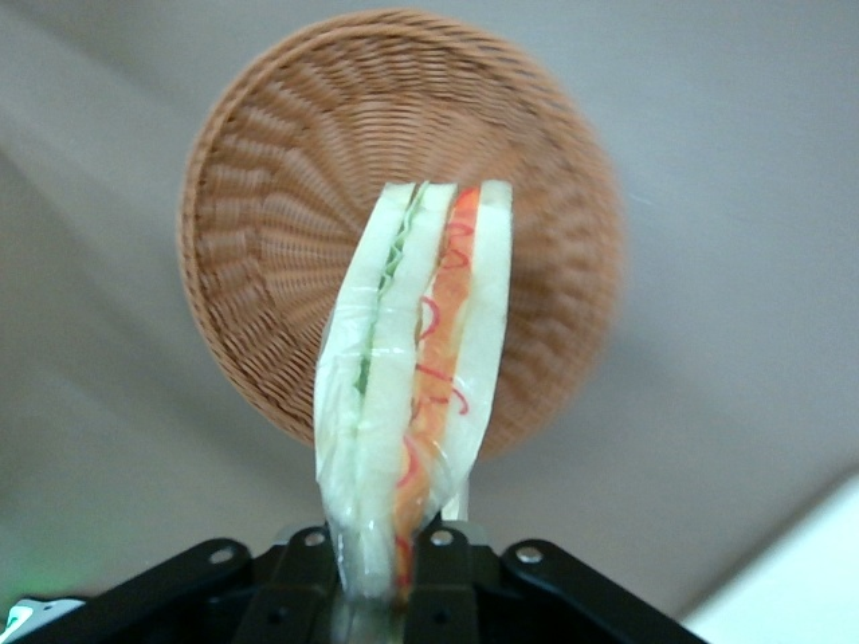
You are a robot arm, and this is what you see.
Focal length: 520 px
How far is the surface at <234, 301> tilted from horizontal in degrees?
Approx. 56 deg.
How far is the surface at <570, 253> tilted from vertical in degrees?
Approx. 37 deg.
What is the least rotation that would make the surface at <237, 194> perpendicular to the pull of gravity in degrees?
Approx. 53 deg.
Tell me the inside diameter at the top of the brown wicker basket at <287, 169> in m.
Approx. 0.270 metres.
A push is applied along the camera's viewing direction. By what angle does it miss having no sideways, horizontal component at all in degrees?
Approx. 18 deg.
